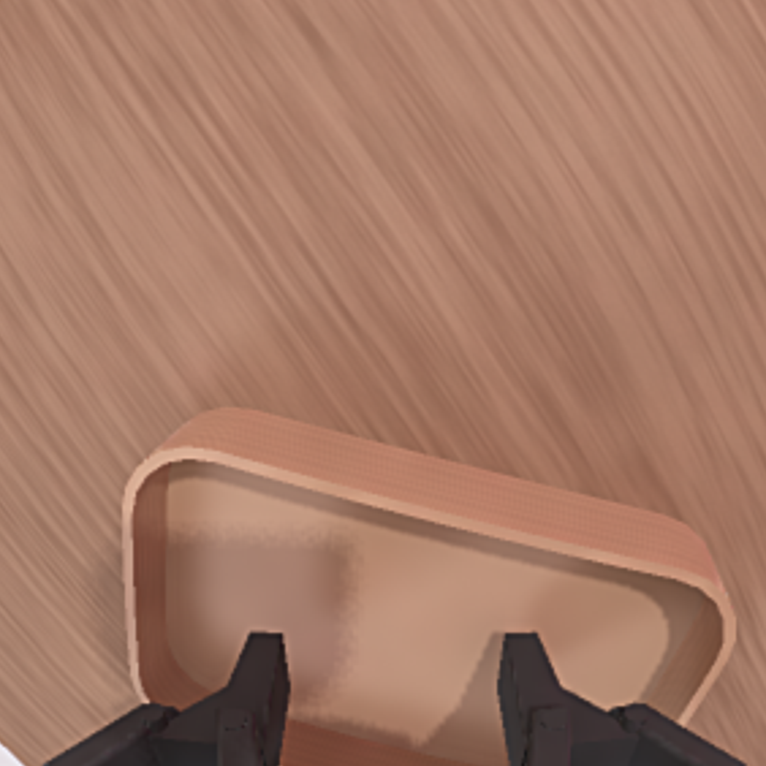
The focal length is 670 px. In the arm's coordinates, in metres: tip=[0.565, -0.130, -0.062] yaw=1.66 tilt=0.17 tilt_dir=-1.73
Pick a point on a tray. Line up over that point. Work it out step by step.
Tray: at (403, 601)
Going straight down, the gripper lands at: (400, 636)
Offset right in the picture: about 0.001 m
Offset up in the picture: about 0.010 m
Picture right, in the arm's axes = (cos(yaw), sin(yaw)) = (cos(1.66), sin(1.66)) = (-0.089, 0.996)
Picture up, in the arm's axes = (-sin(yaw), cos(yaw)) = (-0.996, -0.089)
Move = offset right * picture right + offset up * picture up = 0.001 * (-0.089, 0.996) + 0.010 * (-0.996, -0.089) = (-0.010, 0.000) m
New position = tip + move = (0.565, -0.130) + (-0.010, 0.000) = (0.555, -0.130) m
Length of the move = sqrt((-0.010)^2 + 0.000^2) = 0.010 m
Lined up to begin with (within 0.02 m)? 0.010 < 0.02, so yes
